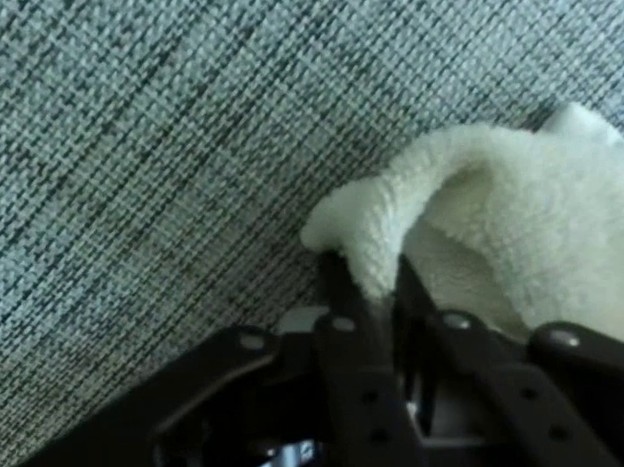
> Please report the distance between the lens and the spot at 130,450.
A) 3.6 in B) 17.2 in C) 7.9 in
A
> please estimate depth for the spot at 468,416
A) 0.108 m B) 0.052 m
A
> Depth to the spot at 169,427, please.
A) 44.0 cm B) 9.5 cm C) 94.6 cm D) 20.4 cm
B
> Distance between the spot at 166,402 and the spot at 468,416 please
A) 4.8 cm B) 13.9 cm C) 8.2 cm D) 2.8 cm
A
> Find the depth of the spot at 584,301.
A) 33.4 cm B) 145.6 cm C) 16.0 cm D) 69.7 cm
C
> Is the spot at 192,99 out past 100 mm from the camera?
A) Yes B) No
A
